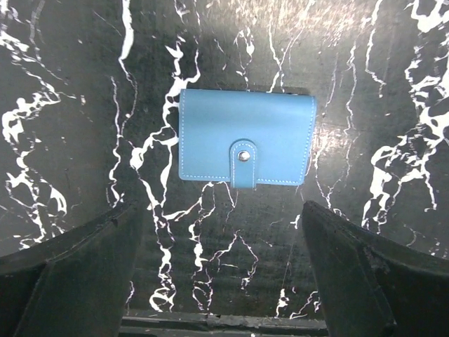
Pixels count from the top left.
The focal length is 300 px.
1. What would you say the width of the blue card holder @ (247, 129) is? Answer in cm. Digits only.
10.3
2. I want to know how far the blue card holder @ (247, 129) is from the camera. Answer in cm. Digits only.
23.5
